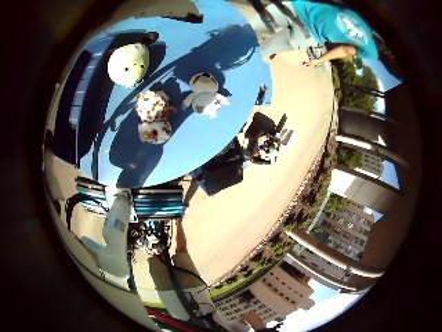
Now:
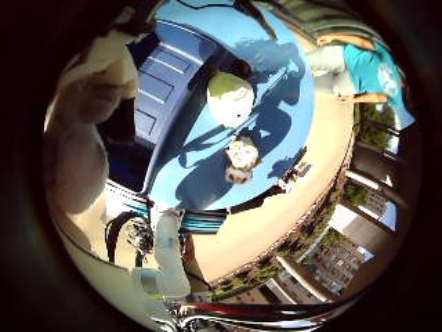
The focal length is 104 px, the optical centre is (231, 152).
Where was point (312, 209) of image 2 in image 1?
[309, 178]
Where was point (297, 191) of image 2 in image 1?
[285, 161]
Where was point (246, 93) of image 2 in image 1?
[129, 48]
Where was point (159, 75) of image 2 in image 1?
out of view
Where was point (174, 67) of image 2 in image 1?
out of view
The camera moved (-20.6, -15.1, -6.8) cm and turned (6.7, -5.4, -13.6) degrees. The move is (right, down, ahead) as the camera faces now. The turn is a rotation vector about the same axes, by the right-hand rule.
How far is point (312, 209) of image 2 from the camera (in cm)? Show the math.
In image 1: (309, 178)
Lens distortion: too large to triangulate
Estimated depth ≈ 359.5 cm
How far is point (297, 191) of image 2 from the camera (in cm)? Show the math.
In image 1: (285, 161)
Lens distortion: too large to triangulate
Estimated depth ≈ 234.5 cm
